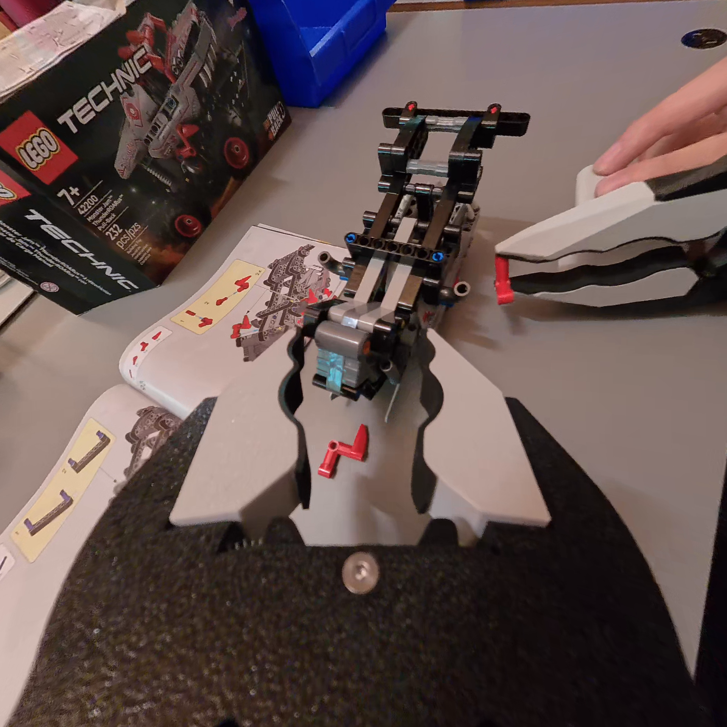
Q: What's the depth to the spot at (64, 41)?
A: 20.4 cm.
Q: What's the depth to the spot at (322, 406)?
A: 21.6 cm.
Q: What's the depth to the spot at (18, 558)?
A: 20.7 cm.
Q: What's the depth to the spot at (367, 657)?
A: 4.1 cm.
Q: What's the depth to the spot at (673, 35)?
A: 30.5 cm.
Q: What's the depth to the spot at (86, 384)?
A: 26.5 cm.
